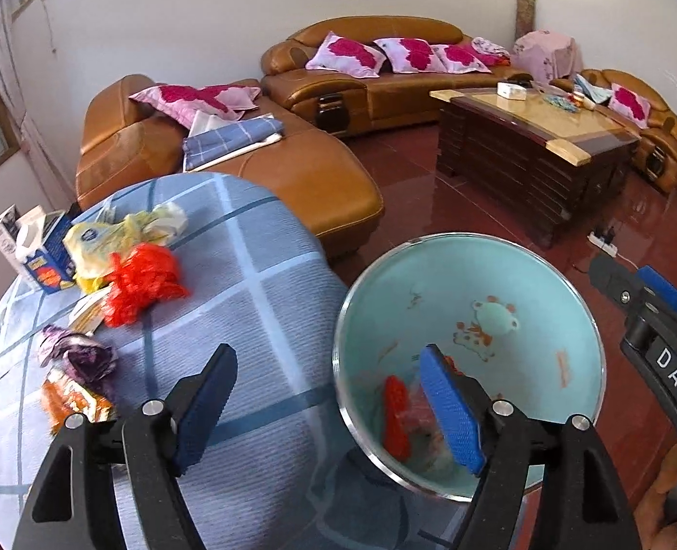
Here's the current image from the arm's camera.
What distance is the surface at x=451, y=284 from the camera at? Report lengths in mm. Its depth is about 295 mm.
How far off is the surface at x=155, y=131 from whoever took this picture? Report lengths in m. Its depth is about 0.924 m.
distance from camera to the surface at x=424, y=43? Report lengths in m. Roughly 1.814 m from the viewpoint.
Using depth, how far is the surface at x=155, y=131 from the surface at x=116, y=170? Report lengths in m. Roughly 0.234 m in a straight line.
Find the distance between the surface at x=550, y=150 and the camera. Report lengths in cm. Somewhere near 77.1 cm.
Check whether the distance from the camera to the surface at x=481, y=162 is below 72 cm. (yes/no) No.
